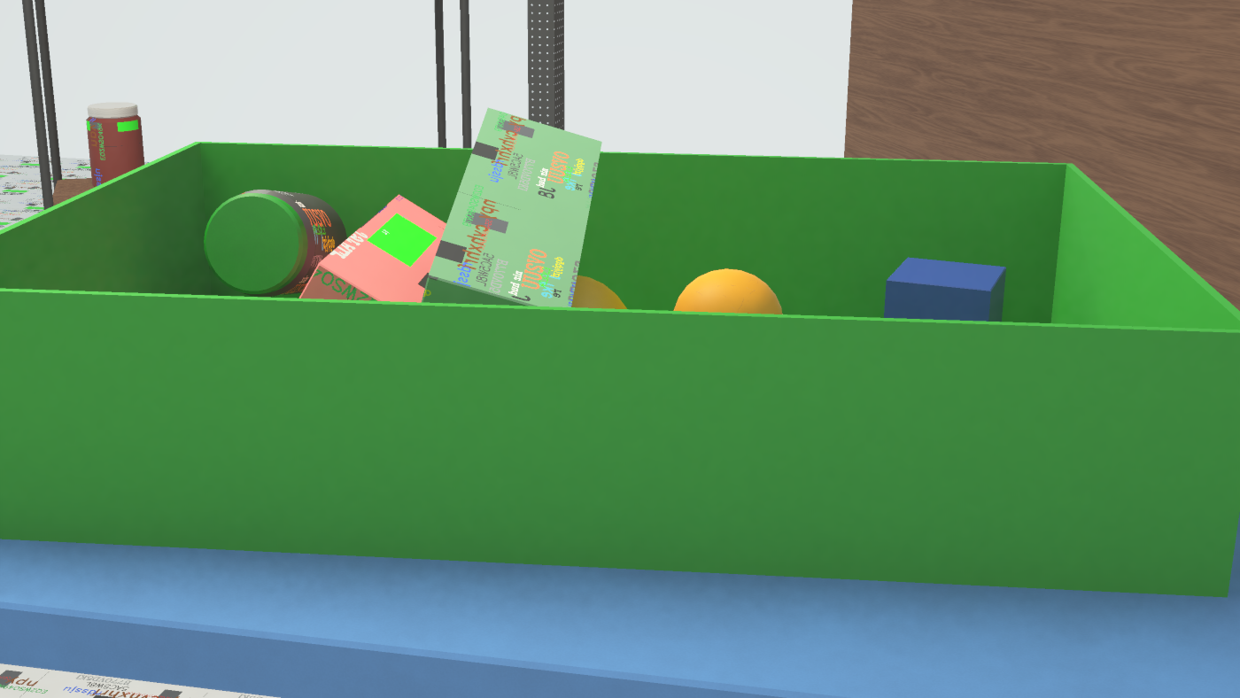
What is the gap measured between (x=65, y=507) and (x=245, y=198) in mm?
281

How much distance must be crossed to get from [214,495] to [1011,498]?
1.166ft

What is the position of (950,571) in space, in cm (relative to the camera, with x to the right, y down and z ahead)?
(14.6, 9.8, 66.2)

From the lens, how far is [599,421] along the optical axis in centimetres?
65.6

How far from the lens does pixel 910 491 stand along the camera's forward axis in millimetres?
653

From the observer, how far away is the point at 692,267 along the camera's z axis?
103.9 cm

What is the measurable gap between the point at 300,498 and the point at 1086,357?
35.0 cm

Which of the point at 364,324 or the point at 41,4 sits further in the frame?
the point at 41,4

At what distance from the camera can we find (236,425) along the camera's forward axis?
2.205 ft

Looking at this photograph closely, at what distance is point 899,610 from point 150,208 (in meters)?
0.566

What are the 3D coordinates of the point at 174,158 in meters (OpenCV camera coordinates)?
(-0.296, -0.127, 0.999)

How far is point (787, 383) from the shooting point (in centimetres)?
64.3

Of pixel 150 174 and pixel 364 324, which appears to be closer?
pixel 364 324

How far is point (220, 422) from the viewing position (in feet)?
2.206

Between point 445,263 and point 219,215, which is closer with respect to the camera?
point 445,263

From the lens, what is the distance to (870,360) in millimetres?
637

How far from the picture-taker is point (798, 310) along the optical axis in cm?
104.1
